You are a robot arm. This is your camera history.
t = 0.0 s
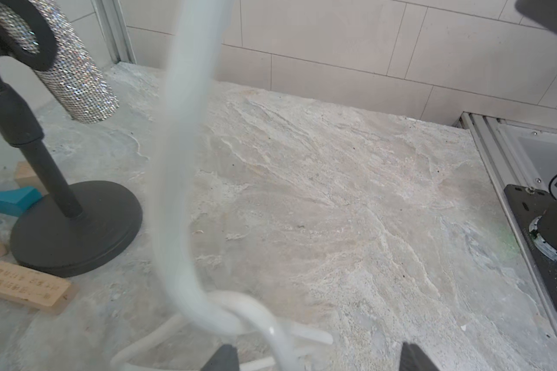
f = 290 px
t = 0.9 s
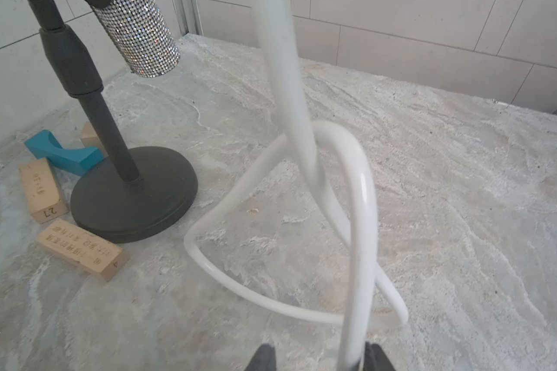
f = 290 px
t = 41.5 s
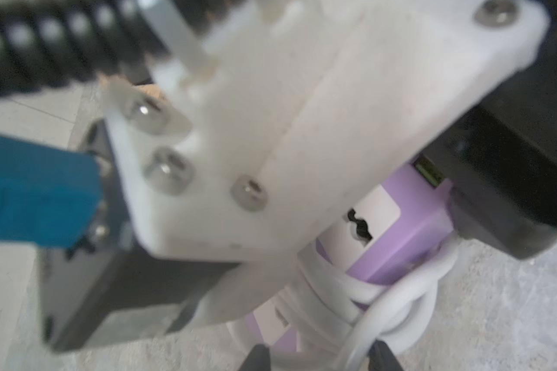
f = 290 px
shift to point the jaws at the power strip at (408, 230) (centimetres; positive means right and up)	(+3, +3)
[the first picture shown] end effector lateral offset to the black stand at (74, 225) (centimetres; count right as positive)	-25
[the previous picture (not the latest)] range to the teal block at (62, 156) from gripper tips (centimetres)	34
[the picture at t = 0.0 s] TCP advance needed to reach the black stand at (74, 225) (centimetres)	19
